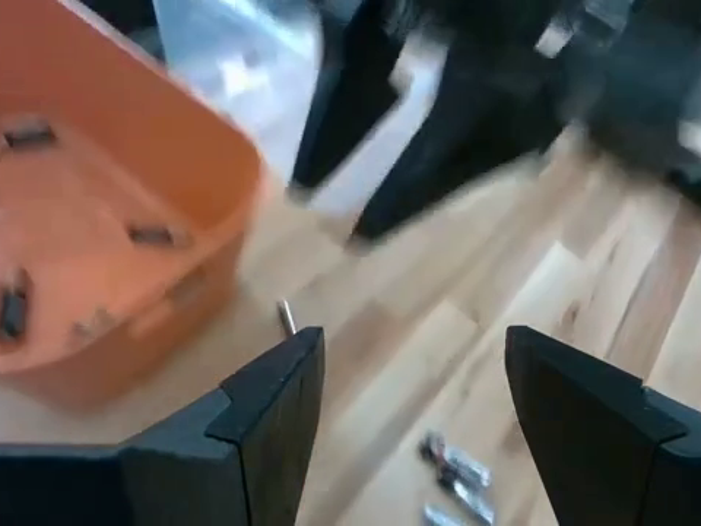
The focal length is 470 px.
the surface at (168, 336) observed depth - 0.301 m.
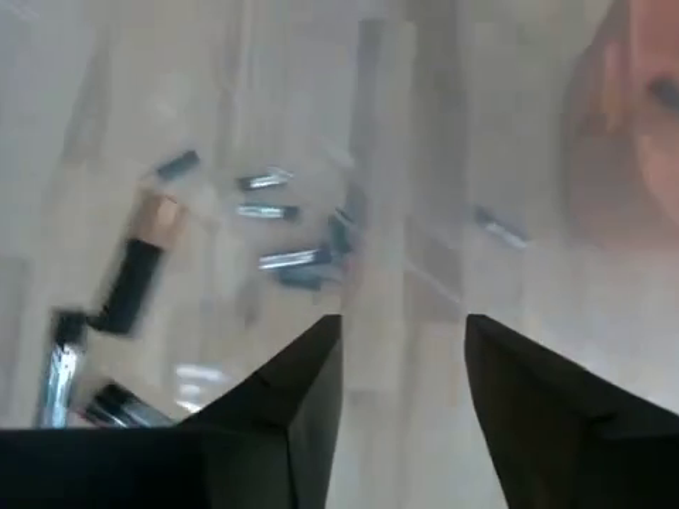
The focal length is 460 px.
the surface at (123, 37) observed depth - 0.367 m.
